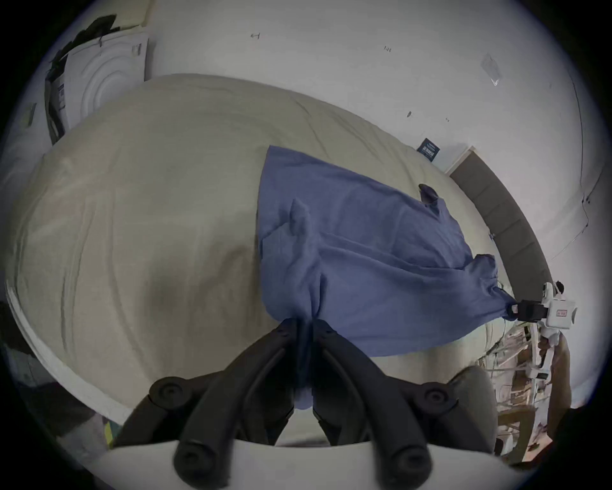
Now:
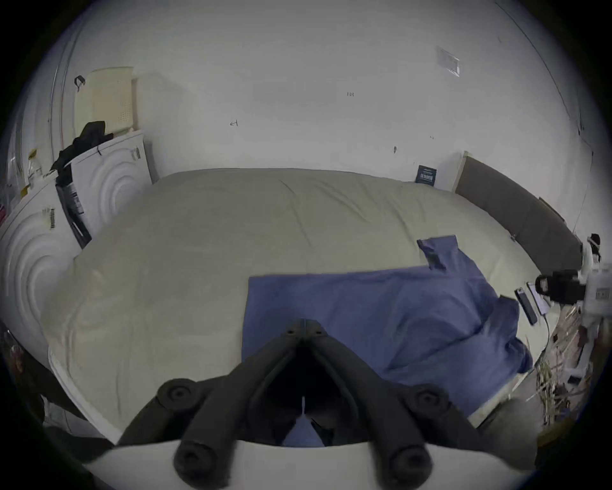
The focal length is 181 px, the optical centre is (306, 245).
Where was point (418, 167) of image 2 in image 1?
[424, 139]
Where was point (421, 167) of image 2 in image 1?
[426, 141]
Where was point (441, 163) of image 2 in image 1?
[446, 146]
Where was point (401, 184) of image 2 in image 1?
[405, 146]
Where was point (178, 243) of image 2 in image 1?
[173, 120]
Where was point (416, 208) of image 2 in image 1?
[418, 168]
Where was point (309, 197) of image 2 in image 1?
[322, 117]
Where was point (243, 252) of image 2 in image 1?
[252, 136]
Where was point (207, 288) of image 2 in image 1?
[203, 160]
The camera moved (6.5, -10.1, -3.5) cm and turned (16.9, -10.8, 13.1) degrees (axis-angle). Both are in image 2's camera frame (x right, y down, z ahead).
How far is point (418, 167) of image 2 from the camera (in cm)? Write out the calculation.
Same point in image 1: (424, 139)
Lens distortion: too large to triangulate
Depth ~ 101.2 cm
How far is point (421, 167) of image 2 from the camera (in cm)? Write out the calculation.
Same point in image 1: (426, 141)
Lens distortion: too large to triangulate
Depth ~ 101.0 cm
